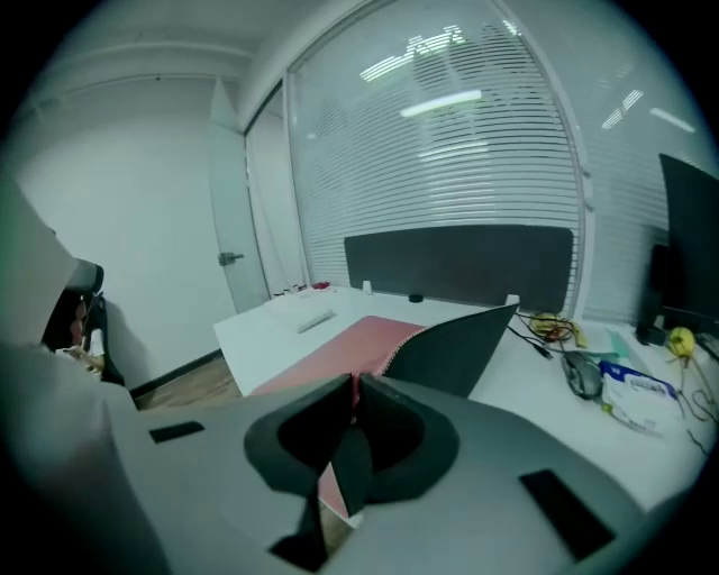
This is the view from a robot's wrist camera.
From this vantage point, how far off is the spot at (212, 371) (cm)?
It's roughly 125.6 centimeters from the lens.

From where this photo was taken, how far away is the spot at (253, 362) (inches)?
Its depth is about 13.6 inches.

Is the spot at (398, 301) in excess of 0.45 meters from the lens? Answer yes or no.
Yes.

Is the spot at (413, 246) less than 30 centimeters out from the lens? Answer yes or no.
No.

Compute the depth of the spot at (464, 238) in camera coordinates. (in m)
About 0.433 meters.

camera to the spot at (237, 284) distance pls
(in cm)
Depth: 154.9 centimeters.

